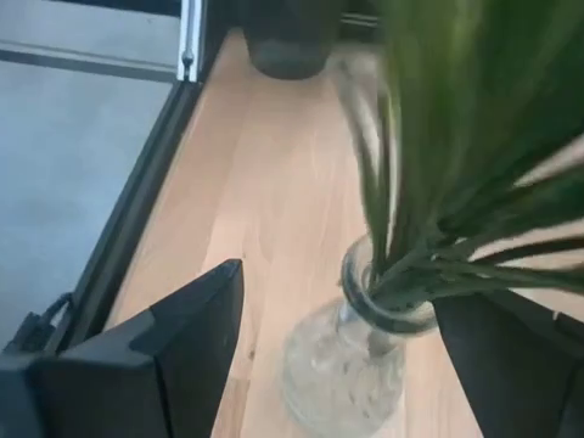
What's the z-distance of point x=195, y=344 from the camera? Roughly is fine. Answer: 0.08 metres
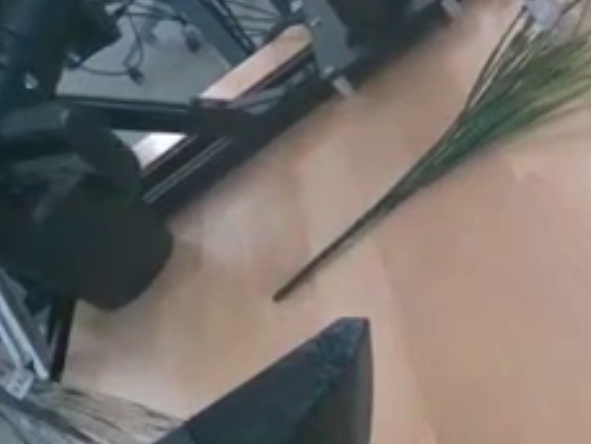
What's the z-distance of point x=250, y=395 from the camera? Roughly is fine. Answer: 0.08 metres
